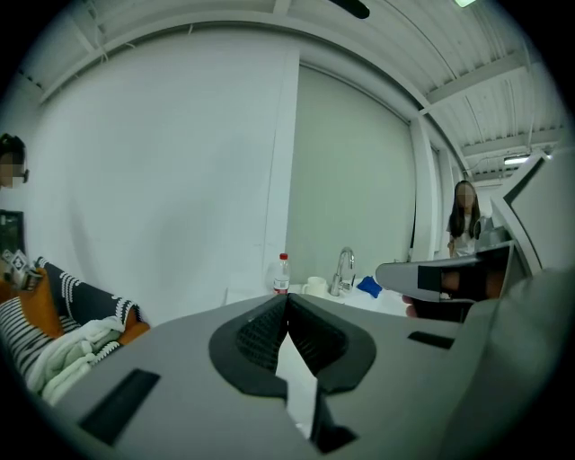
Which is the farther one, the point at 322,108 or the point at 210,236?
the point at 322,108

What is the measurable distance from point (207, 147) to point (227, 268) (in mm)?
583

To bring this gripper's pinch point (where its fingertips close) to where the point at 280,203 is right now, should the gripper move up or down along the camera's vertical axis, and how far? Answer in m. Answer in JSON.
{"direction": "up", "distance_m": 0.174}

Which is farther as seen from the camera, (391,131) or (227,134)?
(391,131)

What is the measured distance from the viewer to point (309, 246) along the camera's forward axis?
0.883 meters

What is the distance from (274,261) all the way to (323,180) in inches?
25.10

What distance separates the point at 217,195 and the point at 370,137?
138.7 centimetres

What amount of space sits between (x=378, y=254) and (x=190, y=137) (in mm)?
1607

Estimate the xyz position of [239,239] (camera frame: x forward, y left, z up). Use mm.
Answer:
(600, 221, -49)

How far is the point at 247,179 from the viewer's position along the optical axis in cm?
59.4

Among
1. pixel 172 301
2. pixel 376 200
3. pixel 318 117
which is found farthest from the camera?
pixel 376 200

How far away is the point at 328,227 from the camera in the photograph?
0.919m

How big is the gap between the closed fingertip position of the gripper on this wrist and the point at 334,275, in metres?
0.644

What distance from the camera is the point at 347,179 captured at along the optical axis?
0.952 m

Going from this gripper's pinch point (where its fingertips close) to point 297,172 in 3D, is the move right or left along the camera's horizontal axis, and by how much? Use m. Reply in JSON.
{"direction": "right", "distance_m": 0.057}

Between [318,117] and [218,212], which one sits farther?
[318,117]

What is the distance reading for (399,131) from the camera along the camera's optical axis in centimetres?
119.2

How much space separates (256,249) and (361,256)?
0.878 metres

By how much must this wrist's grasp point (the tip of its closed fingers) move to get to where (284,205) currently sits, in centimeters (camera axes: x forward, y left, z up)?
(53.3, 2.4, 16.6)

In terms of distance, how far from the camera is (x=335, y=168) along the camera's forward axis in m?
0.916

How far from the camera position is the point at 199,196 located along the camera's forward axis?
0.543 meters

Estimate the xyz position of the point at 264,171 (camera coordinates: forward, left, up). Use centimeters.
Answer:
(61.0, 10.9, 27.3)

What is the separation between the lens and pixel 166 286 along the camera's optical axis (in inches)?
20.49

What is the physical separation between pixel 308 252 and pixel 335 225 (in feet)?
0.920

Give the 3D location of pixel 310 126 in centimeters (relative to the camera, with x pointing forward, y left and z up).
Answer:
(84.6, -16.6, 74.9)

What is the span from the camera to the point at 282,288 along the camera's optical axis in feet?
1.791

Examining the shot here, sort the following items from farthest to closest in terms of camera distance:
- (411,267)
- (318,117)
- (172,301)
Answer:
(318,117) > (172,301) > (411,267)
